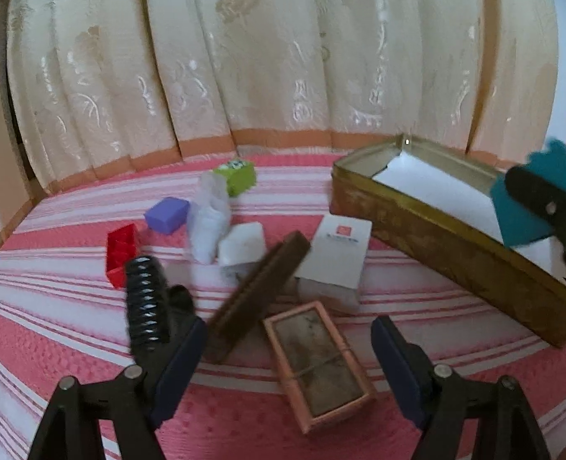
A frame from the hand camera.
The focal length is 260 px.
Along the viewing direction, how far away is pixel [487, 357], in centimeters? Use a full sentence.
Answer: Measured from the camera, pixel [487, 357] is 11.9 centimeters away.
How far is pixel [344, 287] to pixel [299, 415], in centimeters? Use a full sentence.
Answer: A string stretched from pixel [344, 287] to pixel [299, 415] would measure 8.1 centimeters.
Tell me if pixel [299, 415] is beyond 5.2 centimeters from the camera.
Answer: Yes
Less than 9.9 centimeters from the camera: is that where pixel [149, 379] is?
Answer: Yes
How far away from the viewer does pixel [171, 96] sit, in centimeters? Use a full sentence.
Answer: Pixel [171, 96] appears at a camera distance of 31.8 centimeters.
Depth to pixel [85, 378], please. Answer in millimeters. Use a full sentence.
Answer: The camera is separated from pixel [85, 378] by 119 millimeters.
